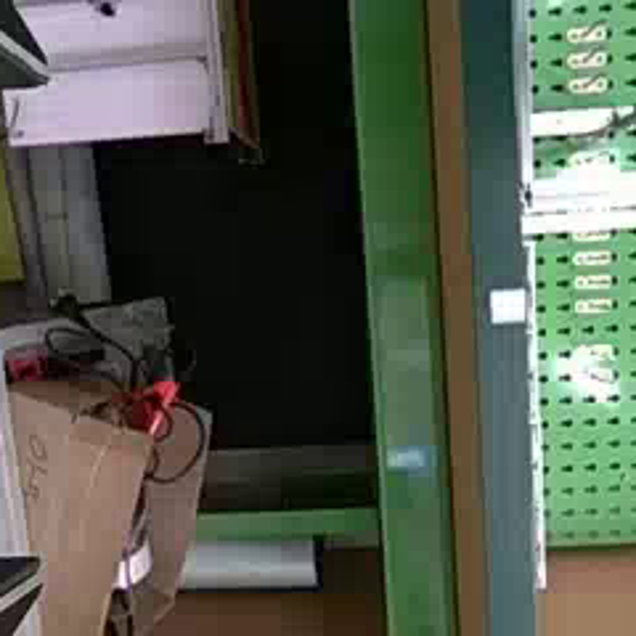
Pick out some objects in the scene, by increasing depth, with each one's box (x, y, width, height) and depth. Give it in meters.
- cardboard box: [11, 382, 140, 254]; 0.693 m
- red clamp: [130, 379, 50, 58]; 0.765 m
- black cable: [53, 294, 90, 96]; 0.812 m
- white drawer unit: [3, 0, 254, 146]; 0.845 m
- white roll: [180, 541, 138, 50]; 1.156 m

